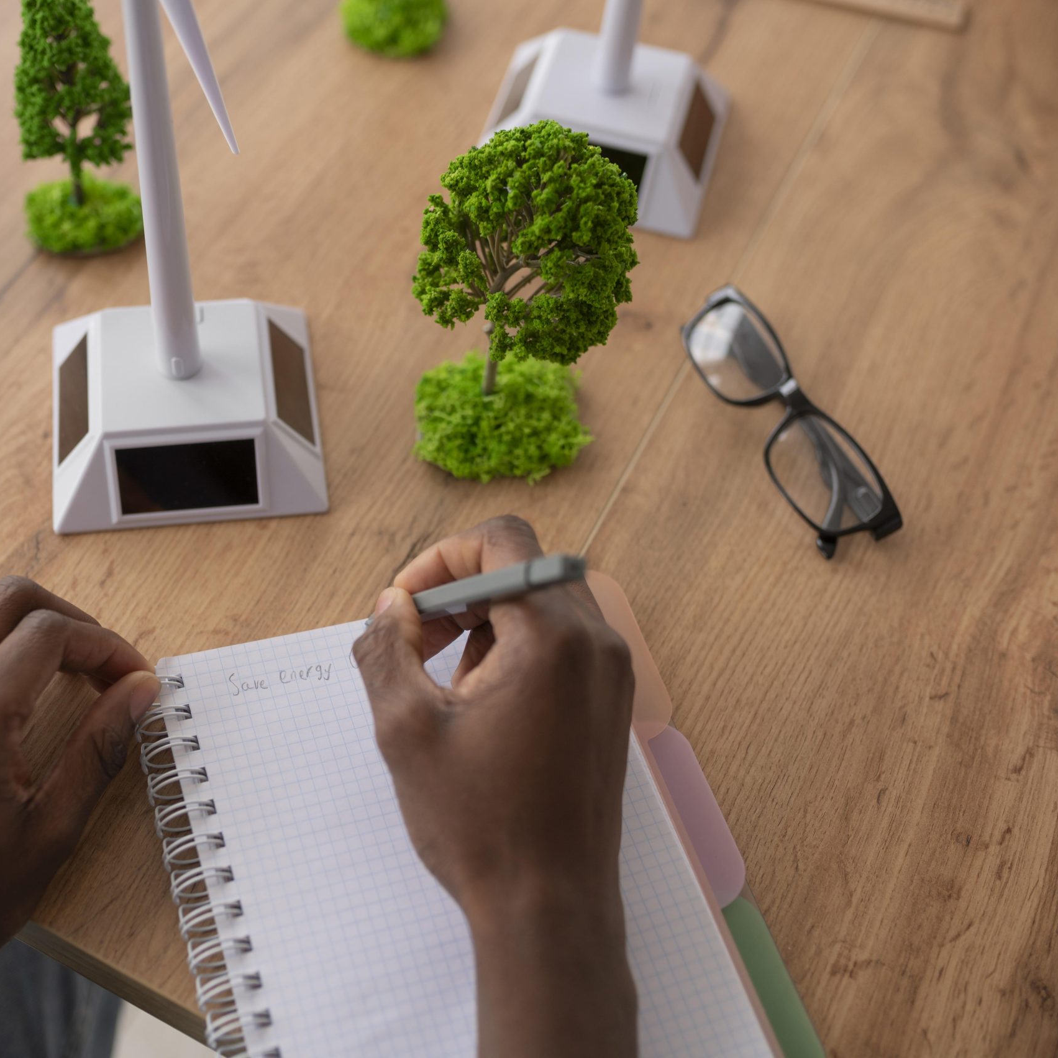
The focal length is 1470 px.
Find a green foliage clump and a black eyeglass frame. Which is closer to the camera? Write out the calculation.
Green foliage clump: pixel (529, 242), depth ≈ 54.8 cm
Black eyeglass frame: pixel (793, 414), depth ≈ 67.0 cm
Depths: 54.8 < 67.0
Answer: green foliage clump
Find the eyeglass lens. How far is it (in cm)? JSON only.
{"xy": [825, 473], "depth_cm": 66.0}
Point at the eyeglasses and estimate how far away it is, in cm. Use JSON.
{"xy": [801, 430], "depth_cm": 67.3}
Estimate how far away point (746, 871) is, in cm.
55.6
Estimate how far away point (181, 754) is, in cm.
55.1
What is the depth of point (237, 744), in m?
0.55
